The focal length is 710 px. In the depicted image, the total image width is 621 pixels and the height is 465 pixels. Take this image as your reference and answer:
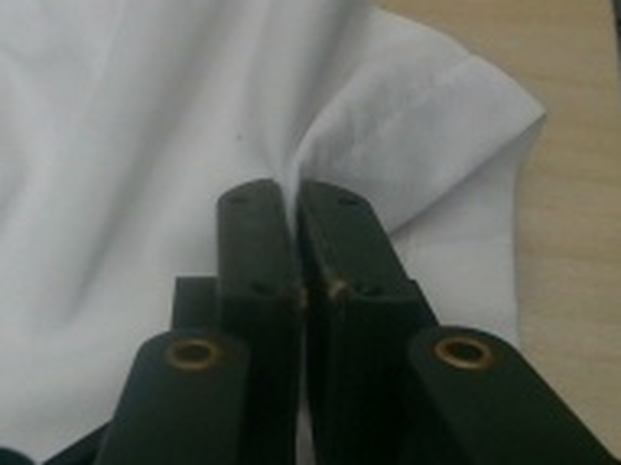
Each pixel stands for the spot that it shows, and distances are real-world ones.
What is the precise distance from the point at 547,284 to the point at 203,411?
0.085 meters

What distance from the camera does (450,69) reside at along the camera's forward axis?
118 mm

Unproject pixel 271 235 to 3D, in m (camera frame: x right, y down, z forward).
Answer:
(-0.005, 0.000, 0.089)

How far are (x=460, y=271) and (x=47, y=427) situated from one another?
0.198 feet

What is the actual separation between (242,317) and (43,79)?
0.213 feet

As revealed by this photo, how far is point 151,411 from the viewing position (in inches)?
2.42

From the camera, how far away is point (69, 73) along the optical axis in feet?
0.378

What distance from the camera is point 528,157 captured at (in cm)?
13.3

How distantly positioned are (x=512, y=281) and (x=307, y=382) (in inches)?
1.73

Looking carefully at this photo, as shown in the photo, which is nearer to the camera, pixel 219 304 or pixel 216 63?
pixel 219 304

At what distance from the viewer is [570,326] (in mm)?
128

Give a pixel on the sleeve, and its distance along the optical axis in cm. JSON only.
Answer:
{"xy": [440, 128], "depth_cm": 11.2}

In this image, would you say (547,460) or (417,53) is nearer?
(547,460)

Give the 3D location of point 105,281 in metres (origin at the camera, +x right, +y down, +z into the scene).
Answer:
(-0.029, 0.007, 0.098)

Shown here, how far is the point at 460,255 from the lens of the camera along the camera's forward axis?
0.106m

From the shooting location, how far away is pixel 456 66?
11.8 centimetres

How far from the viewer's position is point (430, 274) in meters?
0.103
